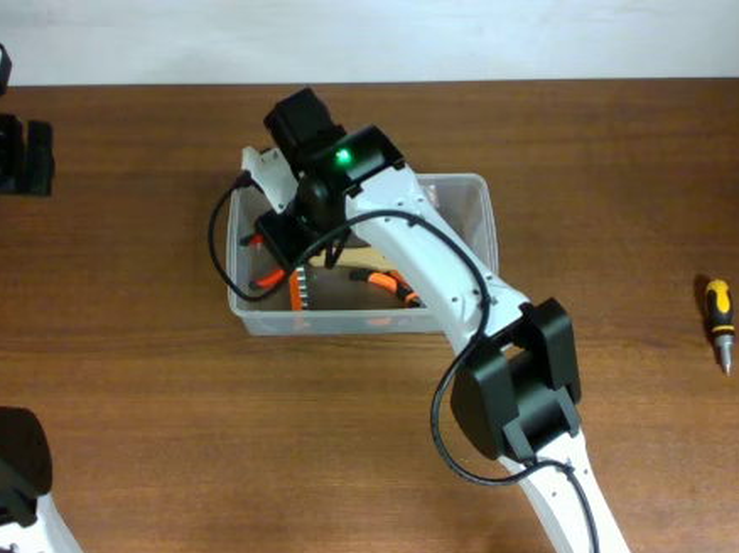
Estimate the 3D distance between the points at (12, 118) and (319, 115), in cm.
27.2
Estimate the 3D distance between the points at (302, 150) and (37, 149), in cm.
23.6
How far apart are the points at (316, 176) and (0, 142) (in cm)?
27.1
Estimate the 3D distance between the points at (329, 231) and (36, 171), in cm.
28.5
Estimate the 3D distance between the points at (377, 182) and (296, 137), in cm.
12.6
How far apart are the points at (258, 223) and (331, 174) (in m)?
0.17
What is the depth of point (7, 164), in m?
0.66
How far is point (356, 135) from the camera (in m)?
0.68
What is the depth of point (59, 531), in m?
0.60
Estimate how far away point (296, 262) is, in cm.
82.0
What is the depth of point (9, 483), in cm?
49.5
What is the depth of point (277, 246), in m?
0.81
